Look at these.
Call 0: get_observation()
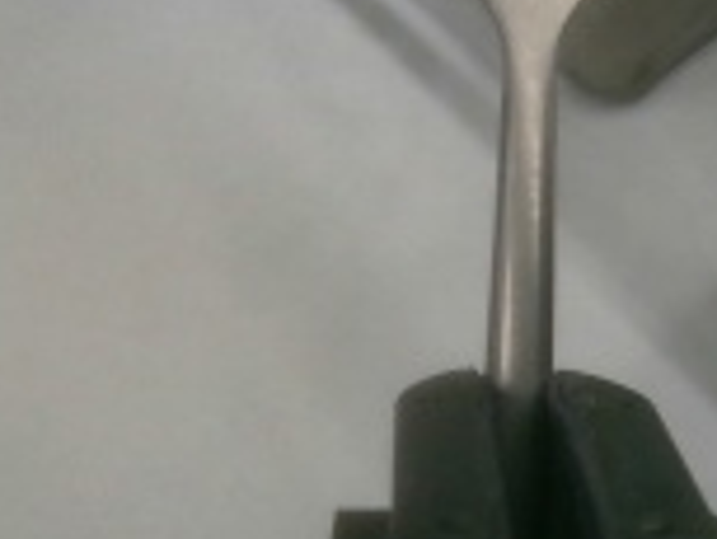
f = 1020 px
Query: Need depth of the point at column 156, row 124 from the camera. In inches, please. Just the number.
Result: 9.8
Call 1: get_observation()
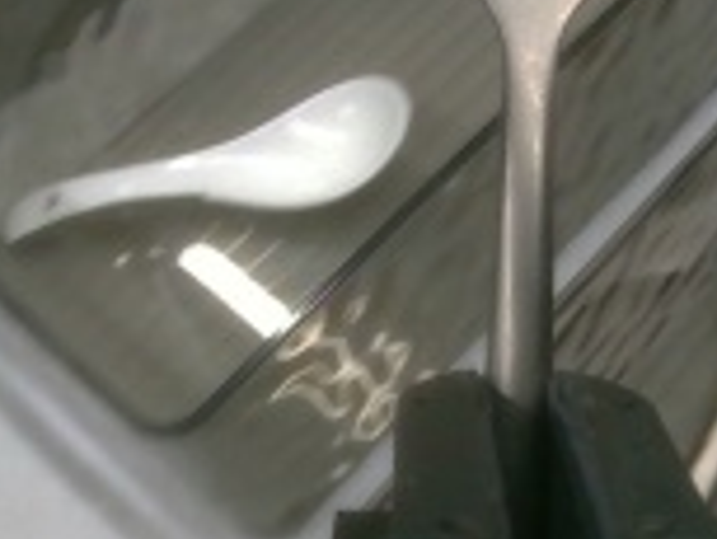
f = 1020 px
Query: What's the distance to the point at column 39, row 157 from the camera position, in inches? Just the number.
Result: 13.3
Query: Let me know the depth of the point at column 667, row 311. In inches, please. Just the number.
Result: 10.2
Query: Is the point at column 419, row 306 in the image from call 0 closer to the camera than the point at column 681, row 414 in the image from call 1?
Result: yes
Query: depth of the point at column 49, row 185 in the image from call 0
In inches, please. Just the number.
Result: 9.7
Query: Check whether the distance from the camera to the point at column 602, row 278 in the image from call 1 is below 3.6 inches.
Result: no
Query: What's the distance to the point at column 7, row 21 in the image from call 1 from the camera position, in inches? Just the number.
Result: 12.1
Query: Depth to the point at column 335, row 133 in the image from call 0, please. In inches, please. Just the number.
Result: 9.4
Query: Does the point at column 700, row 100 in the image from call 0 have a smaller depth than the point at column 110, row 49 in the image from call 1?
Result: yes
